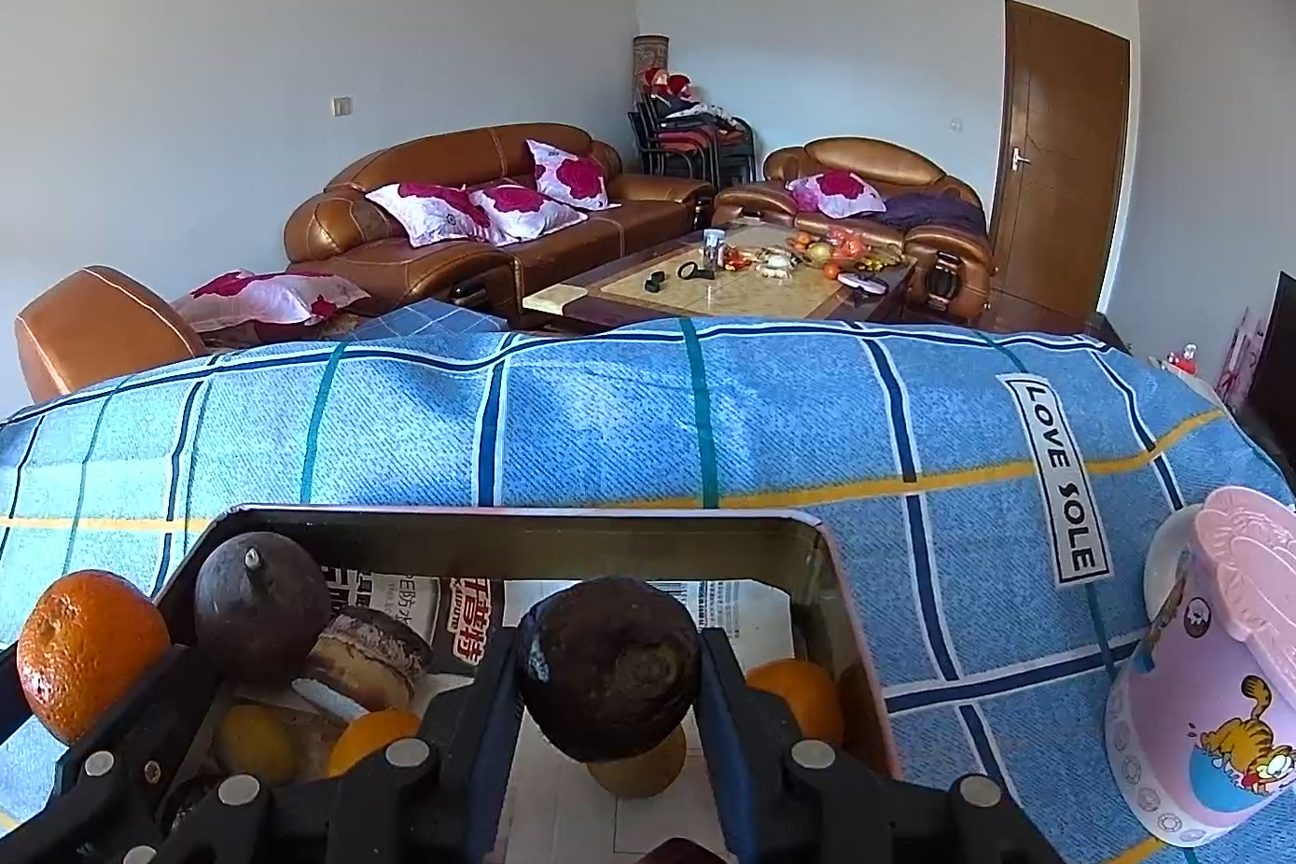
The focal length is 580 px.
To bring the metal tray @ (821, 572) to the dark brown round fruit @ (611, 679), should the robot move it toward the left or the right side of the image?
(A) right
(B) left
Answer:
B
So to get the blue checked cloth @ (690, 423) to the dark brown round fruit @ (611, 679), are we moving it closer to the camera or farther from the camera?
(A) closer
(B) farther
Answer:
A
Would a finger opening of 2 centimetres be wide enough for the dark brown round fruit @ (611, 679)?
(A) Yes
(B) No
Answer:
B
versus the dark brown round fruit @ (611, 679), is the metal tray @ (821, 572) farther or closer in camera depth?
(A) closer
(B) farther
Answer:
B
